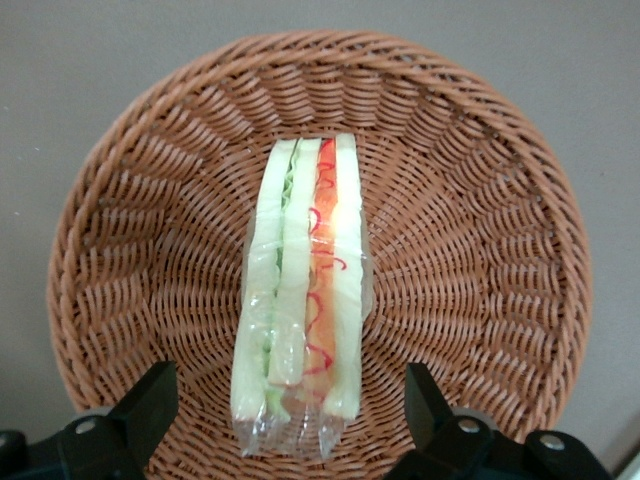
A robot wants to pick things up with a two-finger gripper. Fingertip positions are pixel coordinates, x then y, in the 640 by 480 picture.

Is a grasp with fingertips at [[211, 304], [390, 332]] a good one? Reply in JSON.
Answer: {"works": true}

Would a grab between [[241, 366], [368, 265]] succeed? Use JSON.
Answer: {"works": false, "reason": "finger_hits_object"}

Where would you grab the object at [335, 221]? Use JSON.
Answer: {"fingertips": [[221, 321], [385, 312]]}

